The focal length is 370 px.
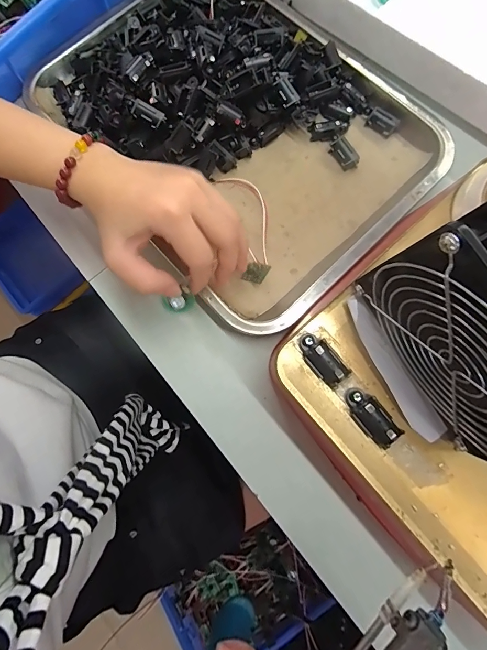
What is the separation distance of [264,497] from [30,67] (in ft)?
1.437

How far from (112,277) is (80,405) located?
0.570ft

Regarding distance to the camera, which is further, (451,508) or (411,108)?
(411,108)

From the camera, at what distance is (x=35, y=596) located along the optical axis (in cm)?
23.7

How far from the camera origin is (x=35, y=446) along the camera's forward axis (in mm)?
320

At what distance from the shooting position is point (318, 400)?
0.831 ft

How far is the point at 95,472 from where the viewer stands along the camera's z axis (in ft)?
0.984

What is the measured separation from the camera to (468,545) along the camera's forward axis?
247 mm

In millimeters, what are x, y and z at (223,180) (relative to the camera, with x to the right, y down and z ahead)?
(-20, -140, 326)

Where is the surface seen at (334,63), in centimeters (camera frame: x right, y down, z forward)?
(8.3, -24.3, 30.7)

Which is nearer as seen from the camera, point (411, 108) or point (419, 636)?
point (419, 636)

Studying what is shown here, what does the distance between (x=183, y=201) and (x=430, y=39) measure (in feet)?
0.983

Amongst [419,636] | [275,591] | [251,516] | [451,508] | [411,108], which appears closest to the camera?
[419,636]

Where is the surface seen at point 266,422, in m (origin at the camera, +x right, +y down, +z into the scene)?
(0.016, 0.070, 0.314)

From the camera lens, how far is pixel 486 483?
0.252m

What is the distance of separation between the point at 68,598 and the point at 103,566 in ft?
0.273

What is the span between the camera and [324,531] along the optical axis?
296 mm

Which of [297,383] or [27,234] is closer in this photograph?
[297,383]

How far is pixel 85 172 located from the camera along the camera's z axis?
9.34 inches

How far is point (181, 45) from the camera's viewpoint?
11.61 inches

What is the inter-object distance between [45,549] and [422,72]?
461 mm

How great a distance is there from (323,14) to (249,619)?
0.528 meters

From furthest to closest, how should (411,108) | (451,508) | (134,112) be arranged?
(411,108)
(134,112)
(451,508)
